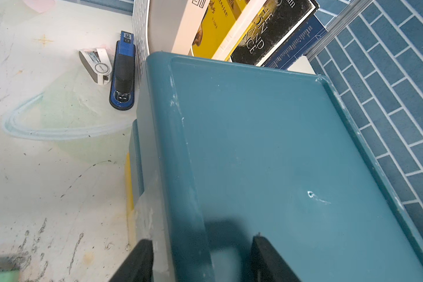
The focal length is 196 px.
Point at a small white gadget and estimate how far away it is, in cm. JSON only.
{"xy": [96, 65], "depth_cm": 34.2}
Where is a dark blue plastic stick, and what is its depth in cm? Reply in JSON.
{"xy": [123, 72], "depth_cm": 33.2}
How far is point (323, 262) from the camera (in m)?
0.108
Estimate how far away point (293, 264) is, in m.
0.100
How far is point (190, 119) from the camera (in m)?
0.118
